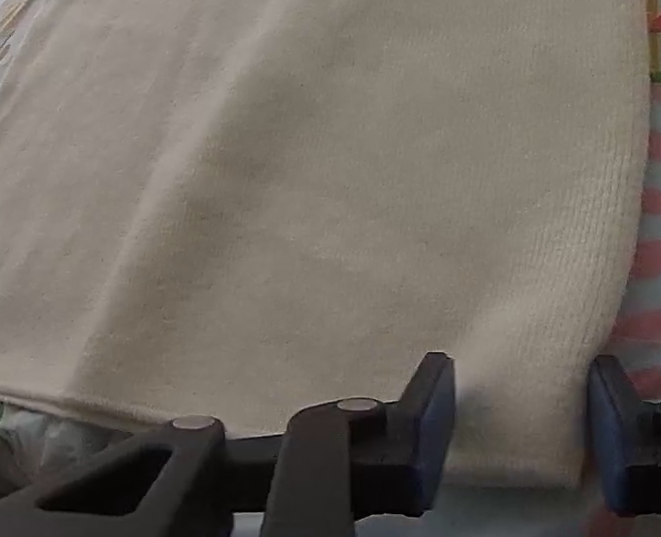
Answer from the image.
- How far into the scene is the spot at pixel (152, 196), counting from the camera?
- 280 mm
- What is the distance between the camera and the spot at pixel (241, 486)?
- 94 mm
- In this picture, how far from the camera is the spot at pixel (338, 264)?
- 216 mm
